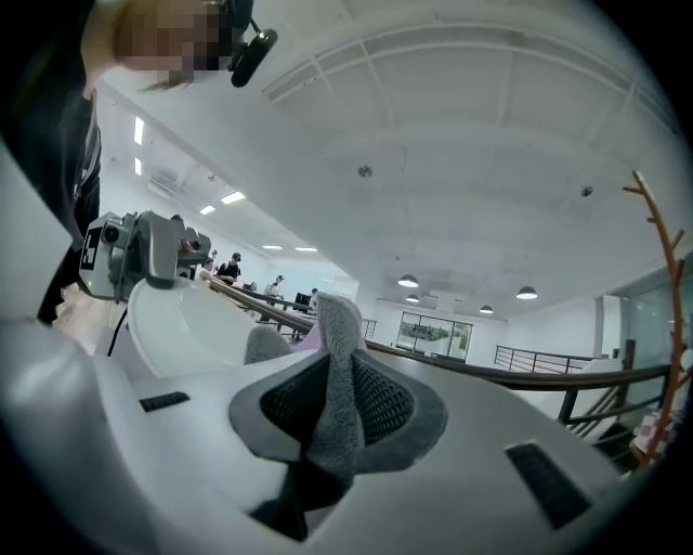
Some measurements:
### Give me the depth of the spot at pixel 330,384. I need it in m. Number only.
0.10

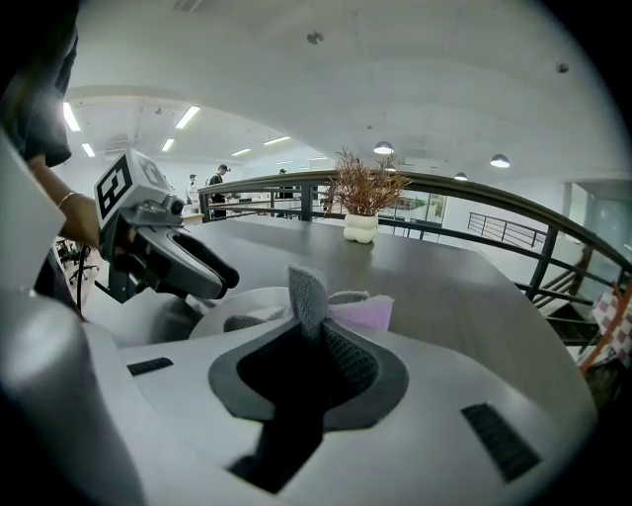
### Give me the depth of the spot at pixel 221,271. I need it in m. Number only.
0.17

